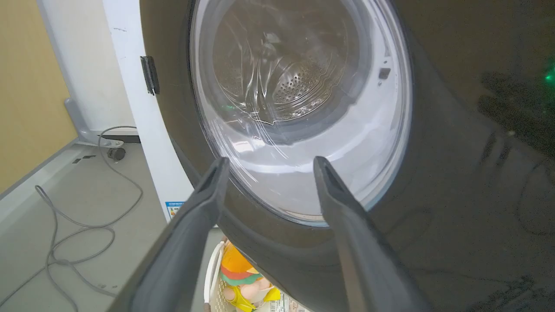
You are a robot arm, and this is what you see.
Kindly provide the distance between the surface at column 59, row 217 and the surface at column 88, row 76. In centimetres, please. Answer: Around 55.5 cm.
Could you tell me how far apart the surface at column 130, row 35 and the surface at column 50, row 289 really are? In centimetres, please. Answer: Approximately 63.4 cm.
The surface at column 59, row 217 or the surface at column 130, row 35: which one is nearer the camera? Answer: The surface at column 130, row 35, I think.
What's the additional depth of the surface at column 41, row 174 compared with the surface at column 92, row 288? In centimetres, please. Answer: Close to 28.4 cm.
